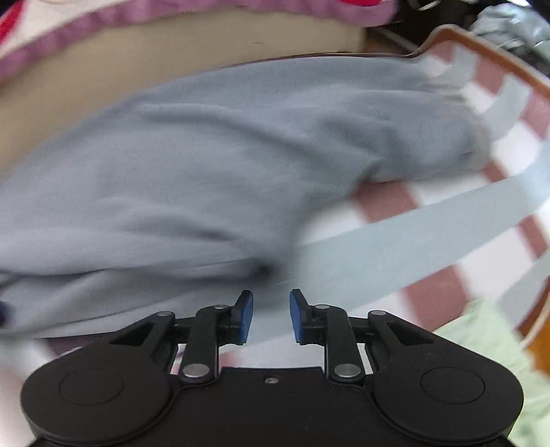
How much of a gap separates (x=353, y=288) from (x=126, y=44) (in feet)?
1.53

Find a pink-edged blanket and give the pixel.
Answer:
(169, 4)

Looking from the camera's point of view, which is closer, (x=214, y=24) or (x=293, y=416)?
(x=293, y=416)

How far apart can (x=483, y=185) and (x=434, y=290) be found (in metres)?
0.15

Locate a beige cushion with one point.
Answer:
(154, 58)

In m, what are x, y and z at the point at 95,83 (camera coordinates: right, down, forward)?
(-0.313, -0.265, 0.292)

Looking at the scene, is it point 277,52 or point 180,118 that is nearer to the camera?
point 180,118

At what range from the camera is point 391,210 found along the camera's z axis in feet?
0.68

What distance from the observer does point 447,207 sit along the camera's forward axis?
7.92 inches

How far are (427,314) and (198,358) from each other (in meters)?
0.17

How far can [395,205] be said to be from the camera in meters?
0.21

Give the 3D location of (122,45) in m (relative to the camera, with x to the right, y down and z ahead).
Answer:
(-0.249, -0.308, 0.262)

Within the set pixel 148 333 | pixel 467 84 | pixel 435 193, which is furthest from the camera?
pixel 467 84

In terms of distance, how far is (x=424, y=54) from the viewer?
41.3 cm

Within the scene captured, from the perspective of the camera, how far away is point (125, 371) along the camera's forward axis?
0.05 m

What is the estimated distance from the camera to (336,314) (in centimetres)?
9.2

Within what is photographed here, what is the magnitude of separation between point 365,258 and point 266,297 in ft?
0.27

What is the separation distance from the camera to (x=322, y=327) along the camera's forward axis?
9.0cm

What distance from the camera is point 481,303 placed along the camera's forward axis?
0.15 metres
